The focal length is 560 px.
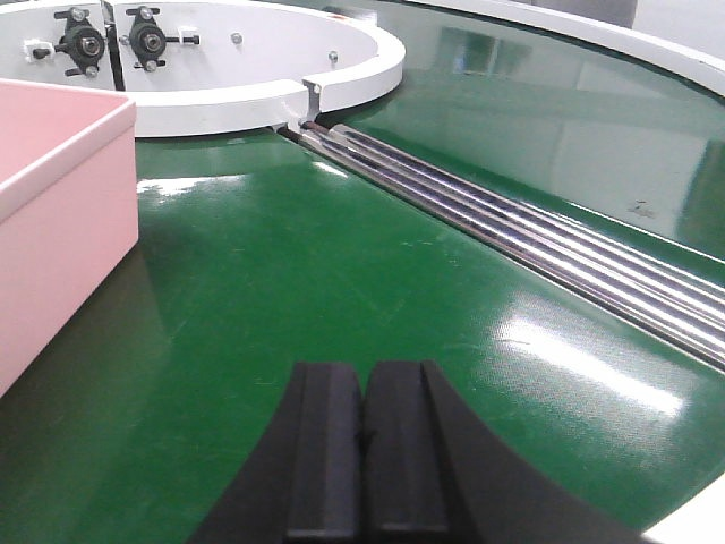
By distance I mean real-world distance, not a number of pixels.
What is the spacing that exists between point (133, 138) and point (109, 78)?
728mm

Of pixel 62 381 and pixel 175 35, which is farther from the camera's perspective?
pixel 175 35

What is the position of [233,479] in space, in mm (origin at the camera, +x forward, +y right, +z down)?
(83, -19, 34)

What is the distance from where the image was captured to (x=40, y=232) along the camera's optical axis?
0.275 m

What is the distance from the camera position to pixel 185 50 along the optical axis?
102.8cm

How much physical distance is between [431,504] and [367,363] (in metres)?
0.235

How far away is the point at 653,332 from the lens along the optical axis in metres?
0.362

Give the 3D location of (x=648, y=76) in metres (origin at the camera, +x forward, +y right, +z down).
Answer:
(0.954, 0.482, -0.298)

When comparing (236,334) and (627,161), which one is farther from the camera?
(627,161)

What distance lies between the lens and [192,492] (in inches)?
9.65

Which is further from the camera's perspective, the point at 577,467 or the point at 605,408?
the point at 605,408

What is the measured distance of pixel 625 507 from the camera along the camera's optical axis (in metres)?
0.251

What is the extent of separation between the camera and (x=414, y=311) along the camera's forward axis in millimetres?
359

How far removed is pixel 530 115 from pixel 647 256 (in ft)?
1.105

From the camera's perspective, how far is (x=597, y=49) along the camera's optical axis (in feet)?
3.648

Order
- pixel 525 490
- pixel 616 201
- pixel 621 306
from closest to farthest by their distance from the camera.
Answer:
pixel 525 490 < pixel 621 306 < pixel 616 201

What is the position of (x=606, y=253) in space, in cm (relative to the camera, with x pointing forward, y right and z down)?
(45.1, 19.5, 0.0)

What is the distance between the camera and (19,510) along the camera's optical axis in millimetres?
233

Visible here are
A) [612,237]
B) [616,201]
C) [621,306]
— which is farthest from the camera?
[616,201]

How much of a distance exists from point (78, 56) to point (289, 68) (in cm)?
34.8

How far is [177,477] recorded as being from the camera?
25.0 cm

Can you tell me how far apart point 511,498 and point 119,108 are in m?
0.329

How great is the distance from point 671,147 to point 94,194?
63.1 cm
